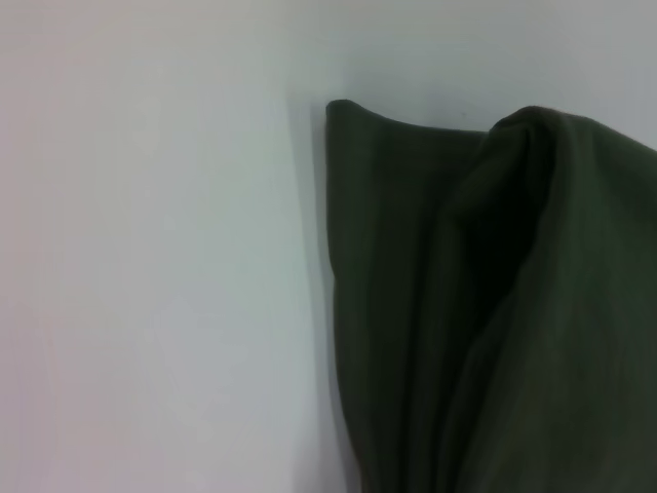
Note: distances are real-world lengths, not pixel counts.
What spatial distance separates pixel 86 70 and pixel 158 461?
12.2 centimetres

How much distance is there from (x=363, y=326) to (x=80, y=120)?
112 mm

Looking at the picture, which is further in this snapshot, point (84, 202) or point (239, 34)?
point (239, 34)

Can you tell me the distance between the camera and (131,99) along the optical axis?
20.3 cm

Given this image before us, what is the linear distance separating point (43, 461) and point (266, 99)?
135 mm

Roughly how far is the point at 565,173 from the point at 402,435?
0.332 ft

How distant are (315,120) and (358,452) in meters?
0.117

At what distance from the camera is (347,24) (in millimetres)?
247

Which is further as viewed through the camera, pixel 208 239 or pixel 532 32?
pixel 532 32

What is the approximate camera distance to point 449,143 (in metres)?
0.243

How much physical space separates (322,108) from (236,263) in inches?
2.75

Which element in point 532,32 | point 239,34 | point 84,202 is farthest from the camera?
point 532,32

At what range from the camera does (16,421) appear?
16.7 cm

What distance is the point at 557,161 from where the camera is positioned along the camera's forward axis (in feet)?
0.672

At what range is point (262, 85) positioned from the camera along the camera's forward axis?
0.224 m

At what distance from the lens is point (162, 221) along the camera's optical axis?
0.647 feet

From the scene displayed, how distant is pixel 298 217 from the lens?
0.714 feet

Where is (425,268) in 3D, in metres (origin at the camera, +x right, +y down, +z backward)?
(0.038, 0.007, -0.226)

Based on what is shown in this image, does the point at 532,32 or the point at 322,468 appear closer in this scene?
the point at 322,468

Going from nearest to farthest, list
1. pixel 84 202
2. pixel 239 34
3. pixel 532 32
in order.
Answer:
pixel 84 202, pixel 239 34, pixel 532 32

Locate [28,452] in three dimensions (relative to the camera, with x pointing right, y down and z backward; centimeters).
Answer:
(-7.7, 5.3, -16.6)

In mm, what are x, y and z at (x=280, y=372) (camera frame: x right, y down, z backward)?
(-13, 39, -201)

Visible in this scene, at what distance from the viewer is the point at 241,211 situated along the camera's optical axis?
20.9 cm
